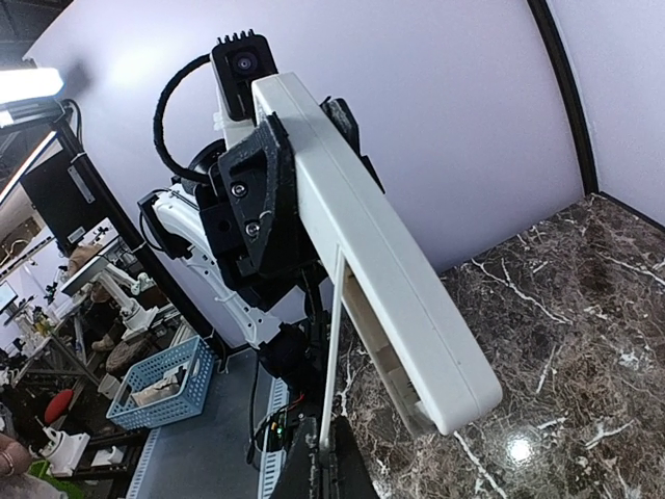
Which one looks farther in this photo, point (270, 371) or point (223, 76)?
point (270, 371)

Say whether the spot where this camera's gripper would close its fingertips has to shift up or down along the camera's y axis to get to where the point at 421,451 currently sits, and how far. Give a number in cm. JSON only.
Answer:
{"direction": "down", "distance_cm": 22.3}

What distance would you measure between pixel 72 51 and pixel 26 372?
9.799ft

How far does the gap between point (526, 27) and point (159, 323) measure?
147.3 centimetres

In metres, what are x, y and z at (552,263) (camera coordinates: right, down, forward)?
(0.427, 0.024, 0.569)

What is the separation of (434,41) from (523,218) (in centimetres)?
44.0

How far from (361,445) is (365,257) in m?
0.484

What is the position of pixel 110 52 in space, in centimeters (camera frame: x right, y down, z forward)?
(-43.4, -40.4, 56.1)

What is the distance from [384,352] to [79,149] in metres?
0.811

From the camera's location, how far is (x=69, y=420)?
2.124 m

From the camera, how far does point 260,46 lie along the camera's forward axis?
18.8cm

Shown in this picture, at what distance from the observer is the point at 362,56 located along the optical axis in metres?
0.593

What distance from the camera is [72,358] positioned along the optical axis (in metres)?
2.676

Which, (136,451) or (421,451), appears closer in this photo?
(421,451)

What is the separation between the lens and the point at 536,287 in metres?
0.551

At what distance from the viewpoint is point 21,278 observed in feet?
9.774

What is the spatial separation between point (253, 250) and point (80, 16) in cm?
77.2

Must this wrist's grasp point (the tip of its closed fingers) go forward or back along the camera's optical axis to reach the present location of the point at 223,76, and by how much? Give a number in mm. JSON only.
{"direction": "forward", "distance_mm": 94}

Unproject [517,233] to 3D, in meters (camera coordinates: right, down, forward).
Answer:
(0.458, -0.040, 0.751)

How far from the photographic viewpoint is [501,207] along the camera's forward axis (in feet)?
2.370

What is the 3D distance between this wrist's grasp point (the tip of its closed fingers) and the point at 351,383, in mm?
545

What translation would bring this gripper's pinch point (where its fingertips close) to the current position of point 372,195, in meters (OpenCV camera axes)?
(0.015, -0.068, 0.013)

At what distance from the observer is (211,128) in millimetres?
644

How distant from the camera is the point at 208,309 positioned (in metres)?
0.835

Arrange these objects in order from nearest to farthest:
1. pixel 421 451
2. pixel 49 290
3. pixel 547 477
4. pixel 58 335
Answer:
1. pixel 547 477
2. pixel 421 451
3. pixel 58 335
4. pixel 49 290

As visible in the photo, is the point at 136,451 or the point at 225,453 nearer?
the point at 225,453

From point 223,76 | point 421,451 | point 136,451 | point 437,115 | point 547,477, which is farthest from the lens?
point 136,451
